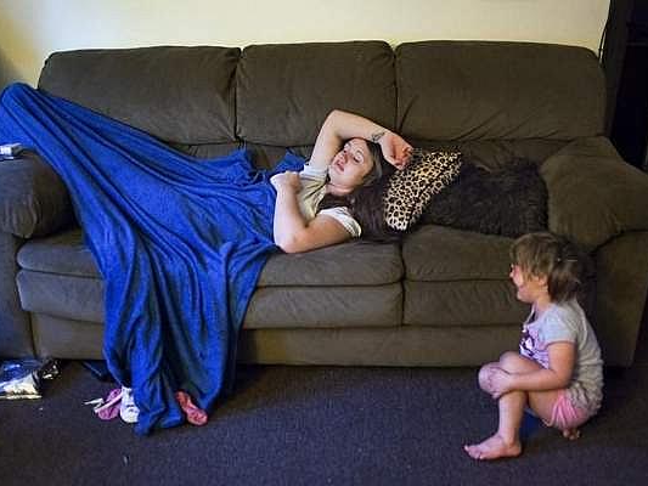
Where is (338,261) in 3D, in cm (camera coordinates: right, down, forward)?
(4, 5, 183)

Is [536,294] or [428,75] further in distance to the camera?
[428,75]

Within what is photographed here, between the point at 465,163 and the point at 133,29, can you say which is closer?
the point at 465,163

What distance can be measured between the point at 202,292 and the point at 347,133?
78 centimetres

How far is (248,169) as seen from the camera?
2.24 metres

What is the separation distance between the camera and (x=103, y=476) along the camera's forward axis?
1611 mm

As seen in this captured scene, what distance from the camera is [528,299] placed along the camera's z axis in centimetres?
166

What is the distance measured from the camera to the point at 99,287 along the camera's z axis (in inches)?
73.8

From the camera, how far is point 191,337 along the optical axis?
6.06 ft

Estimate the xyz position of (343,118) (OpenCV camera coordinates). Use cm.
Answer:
(7, -44, 223)

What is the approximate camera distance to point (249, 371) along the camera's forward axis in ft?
6.67

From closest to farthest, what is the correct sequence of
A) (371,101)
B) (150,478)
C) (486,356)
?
(150,478) → (486,356) → (371,101)

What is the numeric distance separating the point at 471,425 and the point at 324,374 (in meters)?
0.48

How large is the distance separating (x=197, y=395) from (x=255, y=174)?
0.80 meters

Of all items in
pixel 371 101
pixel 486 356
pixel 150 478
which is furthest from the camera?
pixel 371 101

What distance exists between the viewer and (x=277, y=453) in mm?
1681

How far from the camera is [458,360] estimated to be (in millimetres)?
1961

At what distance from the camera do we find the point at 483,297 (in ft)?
6.05

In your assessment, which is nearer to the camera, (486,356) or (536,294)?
(536,294)

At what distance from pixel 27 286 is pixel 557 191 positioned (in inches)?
64.2

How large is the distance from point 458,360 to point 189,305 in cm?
83

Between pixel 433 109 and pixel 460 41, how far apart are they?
13.0 inches

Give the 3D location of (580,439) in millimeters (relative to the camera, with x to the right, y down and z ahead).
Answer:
(689, 527, 1714)
